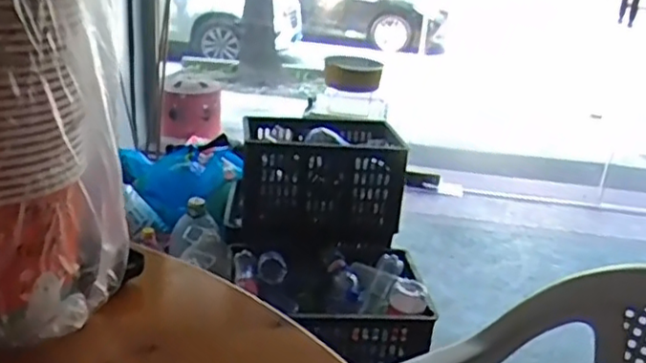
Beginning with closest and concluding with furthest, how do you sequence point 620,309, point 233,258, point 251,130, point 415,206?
point 620,309, point 233,258, point 251,130, point 415,206

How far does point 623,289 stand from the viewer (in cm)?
83.7

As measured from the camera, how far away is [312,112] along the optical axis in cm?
243.9

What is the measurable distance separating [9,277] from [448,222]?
2.419 meters

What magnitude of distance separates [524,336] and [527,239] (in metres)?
1.824

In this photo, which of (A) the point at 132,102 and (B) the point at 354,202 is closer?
(B) the point at 354,202

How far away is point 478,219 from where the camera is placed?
2.853 meters

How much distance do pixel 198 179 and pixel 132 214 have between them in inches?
9.64

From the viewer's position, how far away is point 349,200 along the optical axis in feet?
5.844

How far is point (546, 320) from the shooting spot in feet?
2.862

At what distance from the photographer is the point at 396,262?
5.393 ft

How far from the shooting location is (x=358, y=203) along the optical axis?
5.876 ft

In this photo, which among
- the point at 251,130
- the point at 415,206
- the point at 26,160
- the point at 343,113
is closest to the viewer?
the point at 26,160

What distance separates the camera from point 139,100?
284.4 cm

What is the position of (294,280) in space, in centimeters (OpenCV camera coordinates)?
(-6.8, 23.8, 159.0)

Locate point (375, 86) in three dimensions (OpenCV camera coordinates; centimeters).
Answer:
(18.5, -33.8, 234.7)

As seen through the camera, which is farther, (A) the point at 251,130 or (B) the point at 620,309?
(A) the point at 251,130

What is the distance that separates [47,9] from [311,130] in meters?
1.457

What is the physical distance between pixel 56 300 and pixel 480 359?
54.3cm

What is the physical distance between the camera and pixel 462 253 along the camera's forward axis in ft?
8.293

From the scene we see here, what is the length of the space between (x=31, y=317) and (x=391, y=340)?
107.9cm

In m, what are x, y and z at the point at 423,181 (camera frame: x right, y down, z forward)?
(0.450, -0.002, 2.949)

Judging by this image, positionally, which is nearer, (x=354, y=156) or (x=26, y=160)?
(x=26, y=160)
